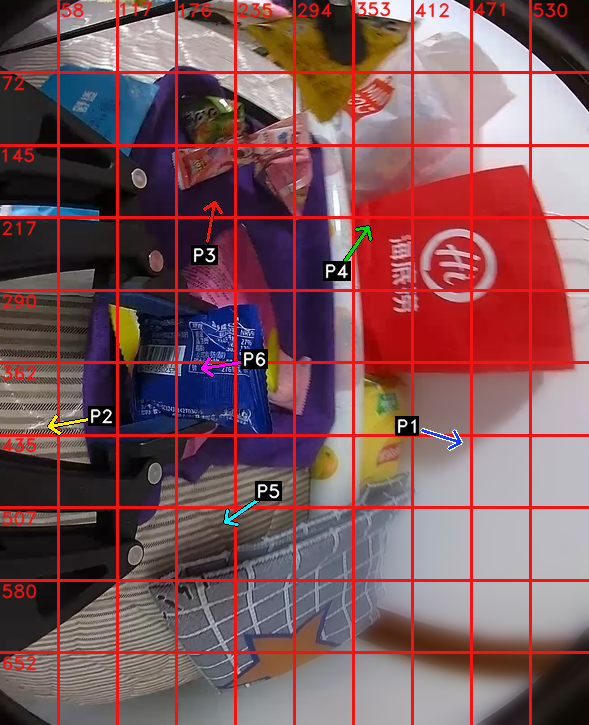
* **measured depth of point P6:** 10 cm
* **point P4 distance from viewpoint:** 32 cm
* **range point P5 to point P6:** 18 cm
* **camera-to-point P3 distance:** 21 cm
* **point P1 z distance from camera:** 33 cm
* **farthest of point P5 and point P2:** point P5
